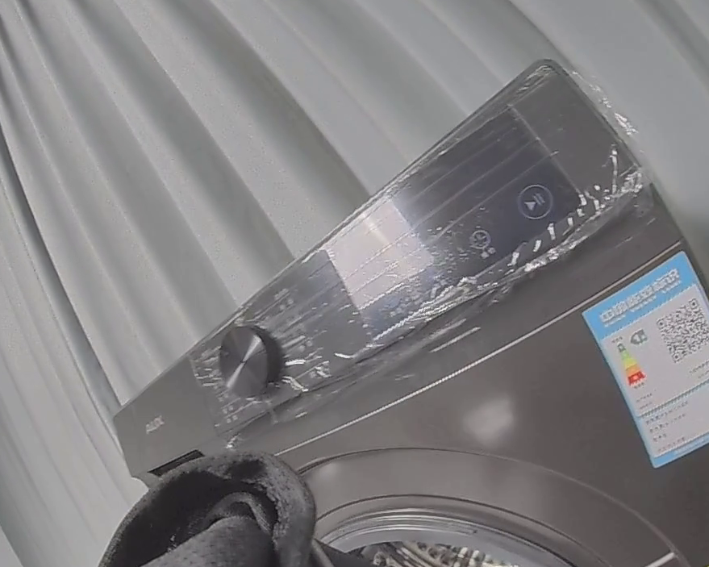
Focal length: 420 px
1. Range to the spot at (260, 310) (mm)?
~335 mm
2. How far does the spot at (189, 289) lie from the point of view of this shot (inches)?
~37.5 in
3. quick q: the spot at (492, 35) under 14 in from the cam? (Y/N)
N
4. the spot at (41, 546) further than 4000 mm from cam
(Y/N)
N
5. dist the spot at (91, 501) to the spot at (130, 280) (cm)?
~109.3 cm
